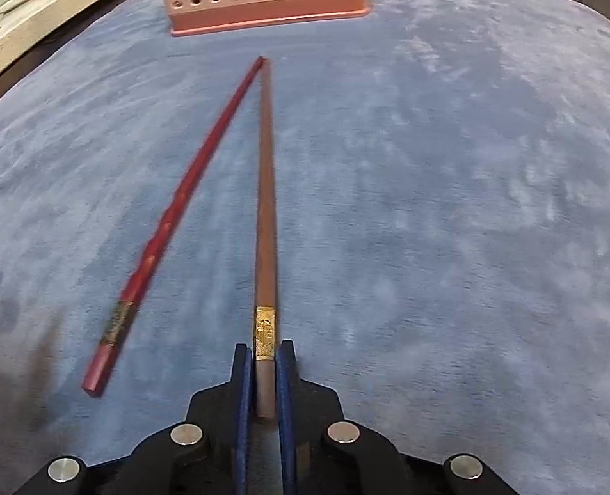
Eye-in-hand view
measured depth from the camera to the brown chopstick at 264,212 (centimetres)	17.3
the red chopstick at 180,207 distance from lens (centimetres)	17.7
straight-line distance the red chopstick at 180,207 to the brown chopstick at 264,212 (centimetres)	4.0
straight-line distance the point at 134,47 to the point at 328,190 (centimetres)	28.6
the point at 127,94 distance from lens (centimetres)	26.1
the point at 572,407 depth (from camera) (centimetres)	10.7
